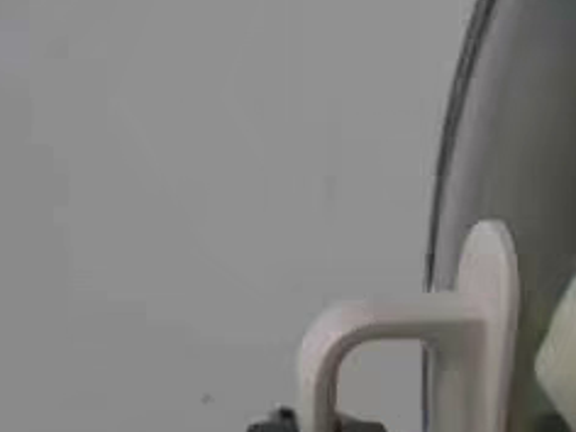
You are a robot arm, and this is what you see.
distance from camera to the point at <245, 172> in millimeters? 528
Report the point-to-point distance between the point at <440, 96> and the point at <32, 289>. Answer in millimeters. 297
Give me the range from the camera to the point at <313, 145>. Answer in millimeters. 529
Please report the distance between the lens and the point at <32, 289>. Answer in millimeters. 529
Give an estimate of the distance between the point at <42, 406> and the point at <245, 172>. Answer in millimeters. 211
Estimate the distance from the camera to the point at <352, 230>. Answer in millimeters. 538
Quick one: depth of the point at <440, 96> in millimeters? 527
